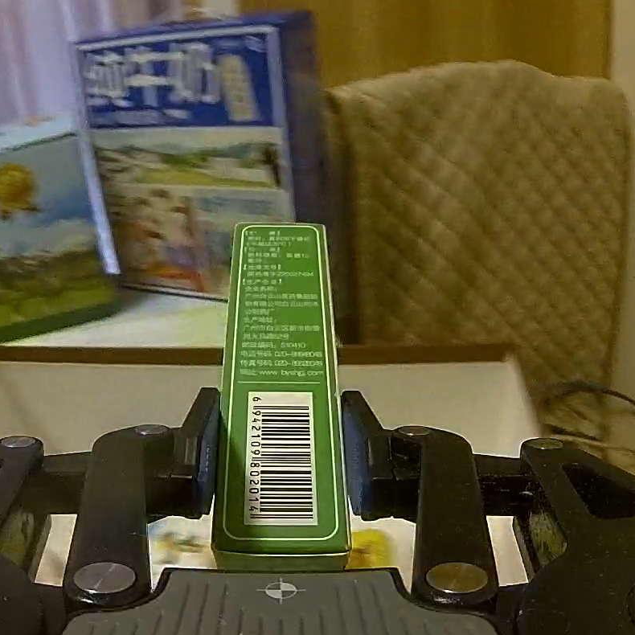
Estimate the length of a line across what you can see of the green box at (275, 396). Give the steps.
True span: about 2.6 cm
Opposite edges: (220, 396), (337, 398)
Span in pixels = sqrt((337 - 220)^2 + (398 - 396)^2) = 117 px
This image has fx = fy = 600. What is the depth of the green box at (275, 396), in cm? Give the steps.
Depth = focal length * true span / span in pixels = 600 * 2.6 / 117 = 13.3 cm
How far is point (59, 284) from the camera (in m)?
0.577
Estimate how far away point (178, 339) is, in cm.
57.0
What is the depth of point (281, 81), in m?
0.490
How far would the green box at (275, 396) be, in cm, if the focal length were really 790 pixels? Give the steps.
Depth = focal length * true span / span in pixels = 790 * 2.6 / 117 = 17.6 cm
